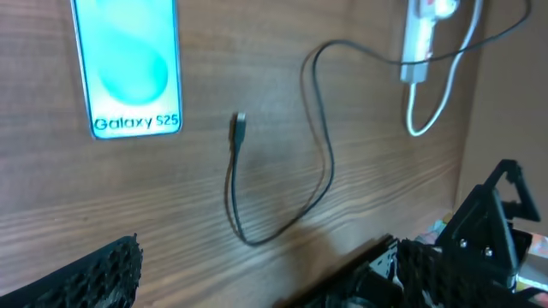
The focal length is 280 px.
how should u move the fingers to reach the phone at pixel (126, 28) (side, height, depth)
[inches]
left by 4.4 inches, then up by 2.6 inches, then forward by 6.2 inches
